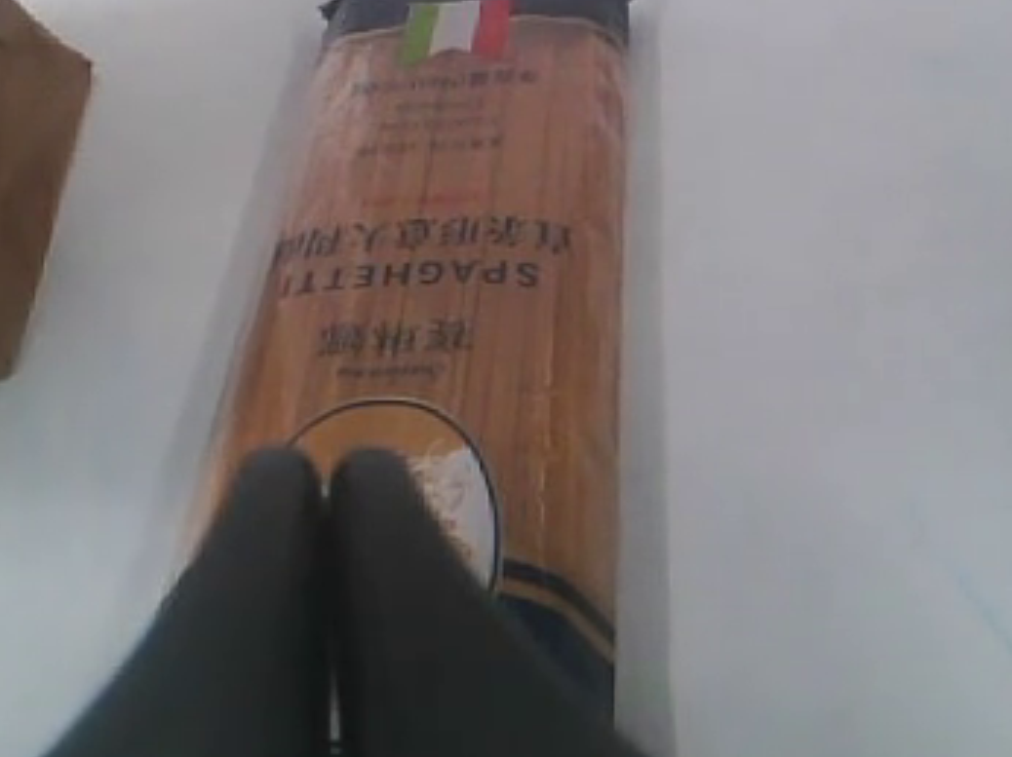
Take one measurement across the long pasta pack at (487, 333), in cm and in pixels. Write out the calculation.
Actual span ~ 9.0 cm
Edges: (253, 324), (618, 339)
Apparent span = sqrt((618 - 253)**2 + (339 - 324)**2) = 365 px
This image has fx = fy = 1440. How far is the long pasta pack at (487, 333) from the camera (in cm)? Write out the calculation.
Depth = focal length * actual span / apparent span = 1440 * 9.0 / 365 = 35.5 cm
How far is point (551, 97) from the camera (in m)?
0.42
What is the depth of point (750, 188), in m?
0.39
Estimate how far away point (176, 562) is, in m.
0.33
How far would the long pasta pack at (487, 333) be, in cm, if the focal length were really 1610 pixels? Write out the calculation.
Depth = focal length * actual span / apparent span = 1610 * 9.0 / 365 = 39.7 cm
